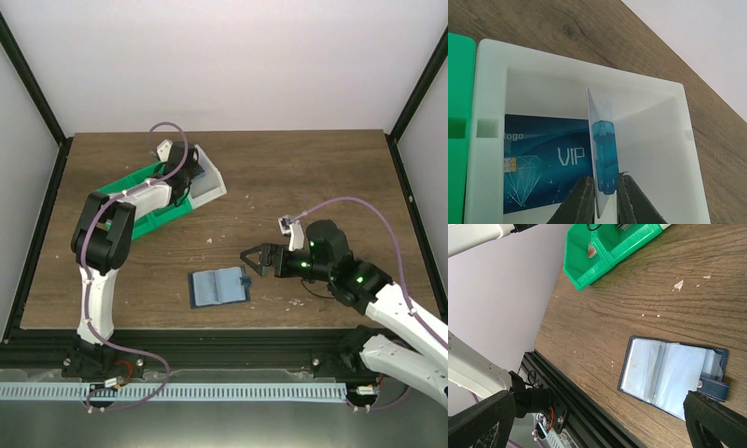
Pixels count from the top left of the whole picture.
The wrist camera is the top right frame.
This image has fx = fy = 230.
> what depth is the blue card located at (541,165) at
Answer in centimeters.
15.1 centimeters
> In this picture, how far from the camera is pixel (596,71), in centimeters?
11.9 centimeters
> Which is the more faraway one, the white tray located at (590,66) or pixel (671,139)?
pixel (671,139)
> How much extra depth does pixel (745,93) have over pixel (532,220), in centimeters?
16.1 centimeters
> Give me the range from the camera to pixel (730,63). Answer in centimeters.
28.1 centimeters
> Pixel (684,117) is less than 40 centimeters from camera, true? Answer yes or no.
yes
